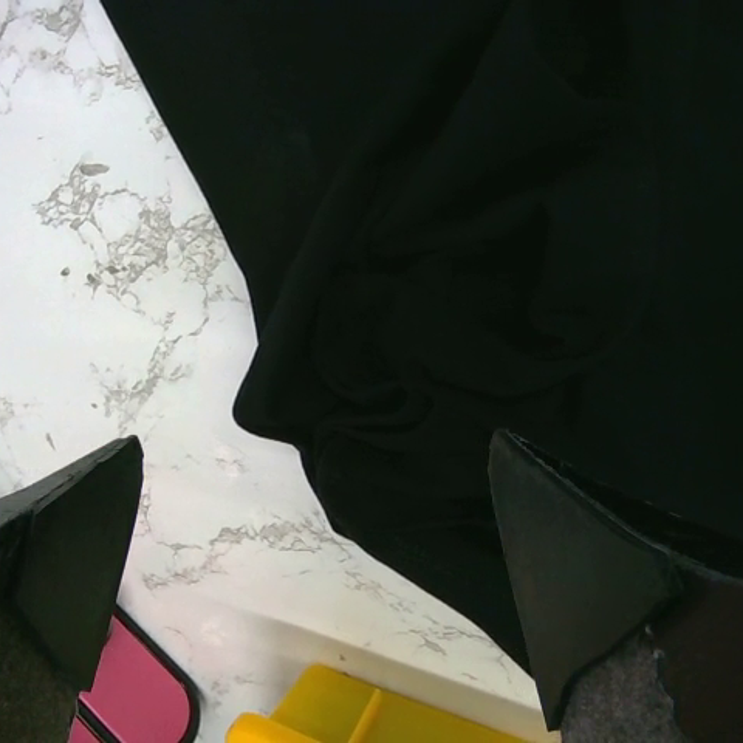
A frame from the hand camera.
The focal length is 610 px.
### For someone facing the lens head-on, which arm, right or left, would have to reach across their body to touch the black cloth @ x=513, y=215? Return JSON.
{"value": "right"}

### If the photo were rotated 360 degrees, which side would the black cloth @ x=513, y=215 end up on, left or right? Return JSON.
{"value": "right"}

